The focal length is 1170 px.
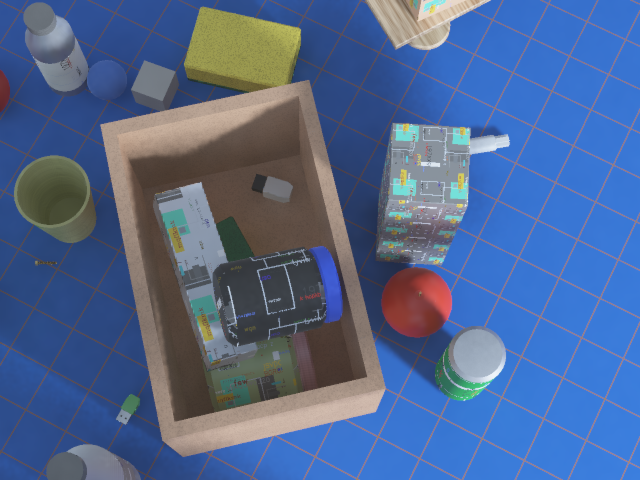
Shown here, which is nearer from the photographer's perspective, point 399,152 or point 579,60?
point 399,152

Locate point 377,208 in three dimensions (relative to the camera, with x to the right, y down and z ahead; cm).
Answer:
(6.1, -3.4, 125.2)

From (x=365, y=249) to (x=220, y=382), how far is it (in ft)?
0.745

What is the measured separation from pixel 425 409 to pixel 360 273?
15.7 centimetres

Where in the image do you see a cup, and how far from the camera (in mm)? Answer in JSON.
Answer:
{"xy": [56, 198], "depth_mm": 1239}

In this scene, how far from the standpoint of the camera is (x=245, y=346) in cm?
108.4

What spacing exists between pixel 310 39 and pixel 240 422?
1.566 ft

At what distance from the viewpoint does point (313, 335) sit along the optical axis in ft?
3.978

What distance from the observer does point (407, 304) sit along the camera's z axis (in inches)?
45.65

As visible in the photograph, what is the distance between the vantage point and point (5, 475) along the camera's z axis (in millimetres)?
1176

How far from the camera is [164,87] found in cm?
124.8

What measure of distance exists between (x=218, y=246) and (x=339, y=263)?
125 mm

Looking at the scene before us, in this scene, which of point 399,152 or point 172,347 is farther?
point 172,347

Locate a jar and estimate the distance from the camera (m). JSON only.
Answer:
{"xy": [277, 294], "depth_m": 1.025}

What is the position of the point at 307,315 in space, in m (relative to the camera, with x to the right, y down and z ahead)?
(-0.011, 0.067, 1.037)

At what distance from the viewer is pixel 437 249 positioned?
1.175 metres

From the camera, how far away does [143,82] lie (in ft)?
4.099

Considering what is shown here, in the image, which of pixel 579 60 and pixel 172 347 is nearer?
pixel 172 347

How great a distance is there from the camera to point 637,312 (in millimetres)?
1224
